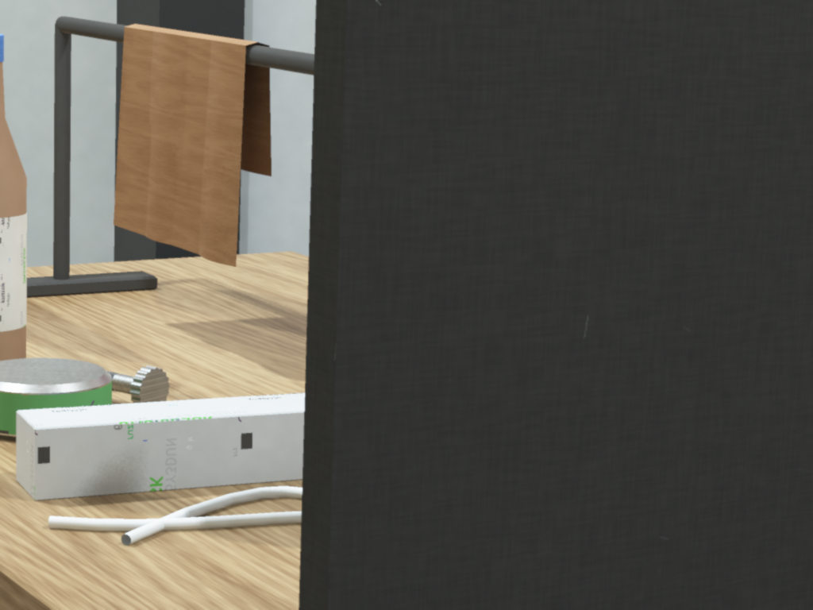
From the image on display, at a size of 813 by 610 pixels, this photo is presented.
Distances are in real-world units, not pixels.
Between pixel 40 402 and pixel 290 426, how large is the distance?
164mm

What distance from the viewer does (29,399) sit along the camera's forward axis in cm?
122.2

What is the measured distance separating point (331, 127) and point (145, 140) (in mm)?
859

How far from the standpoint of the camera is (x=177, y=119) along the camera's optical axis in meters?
1.47

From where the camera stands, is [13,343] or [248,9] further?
[248,9]

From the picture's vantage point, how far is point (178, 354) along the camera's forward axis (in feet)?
4.90

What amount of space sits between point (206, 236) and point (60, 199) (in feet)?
1.00

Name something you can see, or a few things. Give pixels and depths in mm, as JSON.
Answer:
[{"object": "can", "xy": [48, 388], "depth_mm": 1225}]

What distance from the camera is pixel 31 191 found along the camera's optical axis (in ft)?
14.97

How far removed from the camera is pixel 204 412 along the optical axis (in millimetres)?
1150

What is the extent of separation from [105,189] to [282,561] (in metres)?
3.62

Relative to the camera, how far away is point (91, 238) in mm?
4588

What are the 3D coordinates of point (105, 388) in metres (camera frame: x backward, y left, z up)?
(-1.253, 0.182, -0.051)

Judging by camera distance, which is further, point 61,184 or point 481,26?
point 61,184

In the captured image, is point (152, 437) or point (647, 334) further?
point (152, 437)

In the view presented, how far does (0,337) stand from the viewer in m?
1.35

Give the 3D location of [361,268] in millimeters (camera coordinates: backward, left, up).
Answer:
(-688, 15, 12)

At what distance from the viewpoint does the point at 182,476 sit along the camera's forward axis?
1.14 metres
